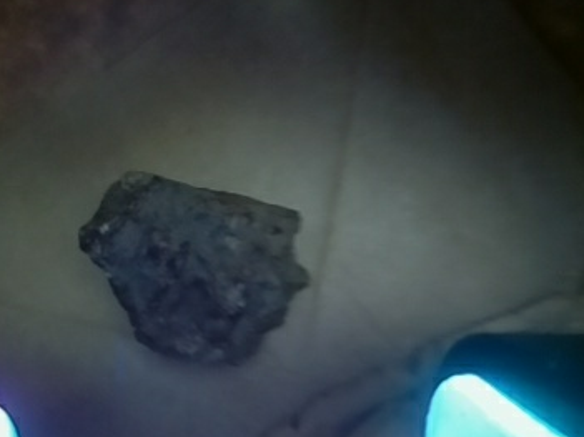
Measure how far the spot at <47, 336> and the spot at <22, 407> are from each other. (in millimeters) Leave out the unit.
16

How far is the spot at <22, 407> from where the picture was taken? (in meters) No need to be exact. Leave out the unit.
0.11

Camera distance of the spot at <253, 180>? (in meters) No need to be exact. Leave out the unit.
0.12

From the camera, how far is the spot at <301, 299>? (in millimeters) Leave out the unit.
119

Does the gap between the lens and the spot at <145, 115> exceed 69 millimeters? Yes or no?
yes

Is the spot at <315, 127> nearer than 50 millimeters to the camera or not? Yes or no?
no

